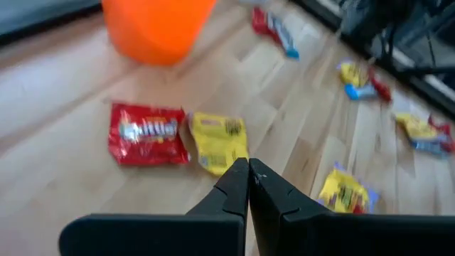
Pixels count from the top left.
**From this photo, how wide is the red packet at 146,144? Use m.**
0.070

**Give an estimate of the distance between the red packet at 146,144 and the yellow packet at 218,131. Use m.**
0.082

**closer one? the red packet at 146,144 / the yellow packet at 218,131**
red packet

